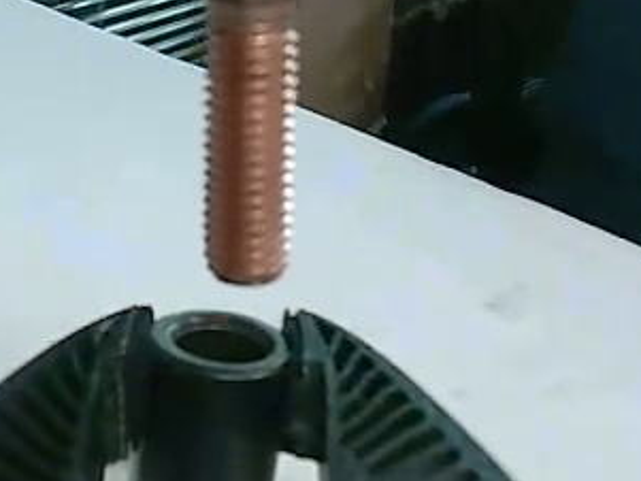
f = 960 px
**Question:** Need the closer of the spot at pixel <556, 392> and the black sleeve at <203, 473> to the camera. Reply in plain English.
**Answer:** Going with the black sleeve at <203, 473>.

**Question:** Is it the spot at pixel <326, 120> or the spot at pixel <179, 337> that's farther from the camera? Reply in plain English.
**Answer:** I'd go with the spot at pixel <326, 120>.

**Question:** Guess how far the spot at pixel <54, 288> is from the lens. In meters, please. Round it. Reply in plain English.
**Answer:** Looks like 0.36 m.

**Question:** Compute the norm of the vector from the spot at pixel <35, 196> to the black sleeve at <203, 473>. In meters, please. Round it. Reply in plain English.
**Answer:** Close to 0.31 m.

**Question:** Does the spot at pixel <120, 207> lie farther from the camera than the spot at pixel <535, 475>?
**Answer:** Yes.

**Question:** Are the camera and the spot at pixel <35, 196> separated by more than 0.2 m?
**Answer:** Yes.

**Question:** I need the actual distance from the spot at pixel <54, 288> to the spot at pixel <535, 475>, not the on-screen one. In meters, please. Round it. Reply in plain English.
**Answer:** approx 0.18 m

